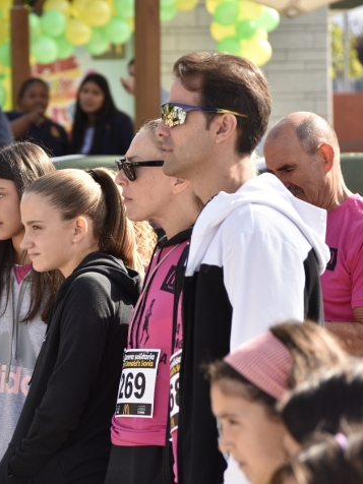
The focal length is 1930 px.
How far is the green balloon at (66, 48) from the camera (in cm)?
2126.6
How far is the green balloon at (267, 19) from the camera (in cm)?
1981.2
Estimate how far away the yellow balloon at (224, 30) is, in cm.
1985.9
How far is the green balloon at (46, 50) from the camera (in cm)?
2084.4
